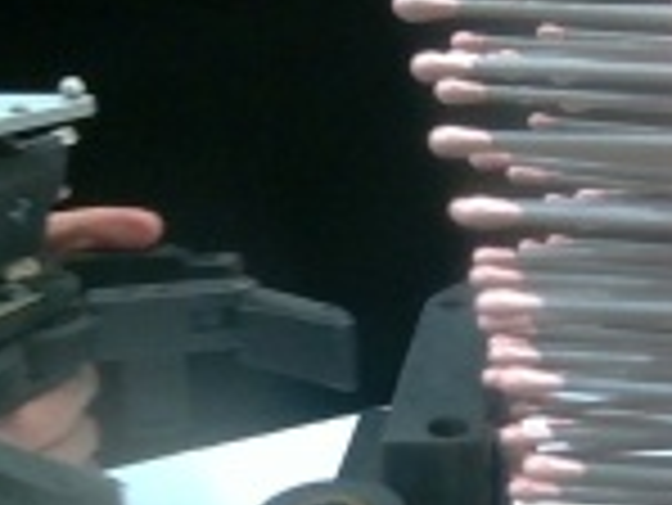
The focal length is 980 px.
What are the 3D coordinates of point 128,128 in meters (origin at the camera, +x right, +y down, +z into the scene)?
(-0.238, -0.148, 1.273)

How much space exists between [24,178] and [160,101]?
3.274 feet

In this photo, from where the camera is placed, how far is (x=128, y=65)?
49.10 inches

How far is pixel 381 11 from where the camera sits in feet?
4.292

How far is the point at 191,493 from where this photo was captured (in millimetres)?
519

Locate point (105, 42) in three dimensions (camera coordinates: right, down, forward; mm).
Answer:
(-255, -242, 1233)

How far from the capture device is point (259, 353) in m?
0.315

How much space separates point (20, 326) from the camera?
0.291 meters

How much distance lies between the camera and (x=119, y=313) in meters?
0.302

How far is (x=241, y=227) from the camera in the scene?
1.359 m

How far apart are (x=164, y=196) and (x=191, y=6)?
237 mm

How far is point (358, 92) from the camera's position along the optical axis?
133.8 centimetres

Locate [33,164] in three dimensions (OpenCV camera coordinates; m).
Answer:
(-0.081, -0.024, 0.299)

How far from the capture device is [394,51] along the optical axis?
1333mm
